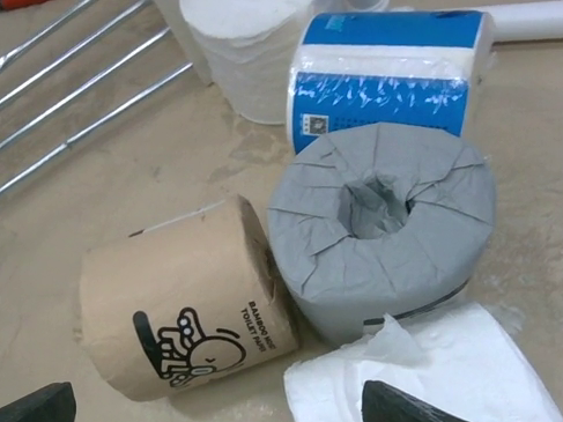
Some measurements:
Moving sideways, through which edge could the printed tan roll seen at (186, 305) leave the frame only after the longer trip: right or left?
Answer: right
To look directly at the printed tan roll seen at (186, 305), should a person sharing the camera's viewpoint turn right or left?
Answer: left
